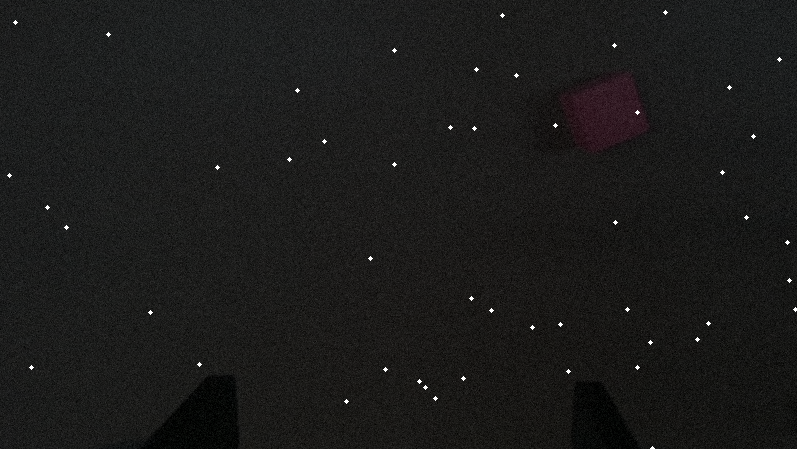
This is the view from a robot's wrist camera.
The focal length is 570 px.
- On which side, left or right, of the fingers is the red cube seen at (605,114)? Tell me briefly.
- Hmm, right.
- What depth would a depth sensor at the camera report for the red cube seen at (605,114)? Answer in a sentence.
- The red cube seen at (605,114) sits about 0.536 metres away.
